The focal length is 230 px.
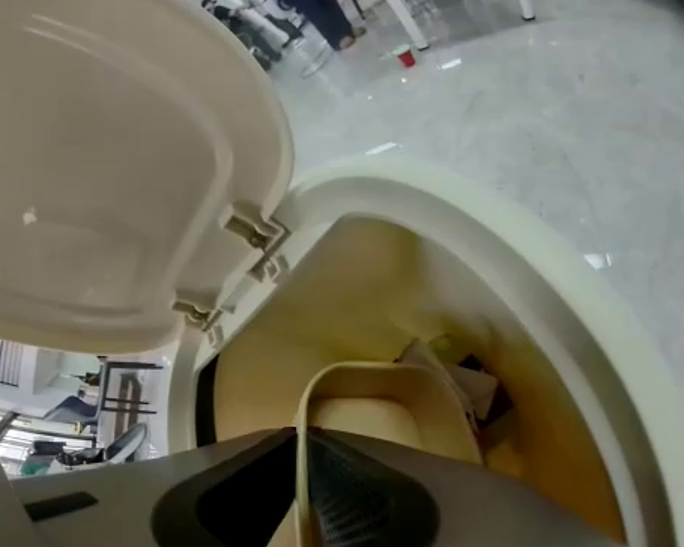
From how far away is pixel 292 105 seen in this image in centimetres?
144.6

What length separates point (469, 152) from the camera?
0.52 meters

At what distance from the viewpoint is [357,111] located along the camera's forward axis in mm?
891

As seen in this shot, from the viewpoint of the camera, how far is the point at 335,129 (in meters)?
0.93

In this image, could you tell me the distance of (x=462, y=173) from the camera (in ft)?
1.69

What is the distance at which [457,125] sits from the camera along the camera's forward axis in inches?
22.59

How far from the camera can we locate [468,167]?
1.678ft

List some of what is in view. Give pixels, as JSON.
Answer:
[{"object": "cream plastic trash bin", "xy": [552, 322]}]
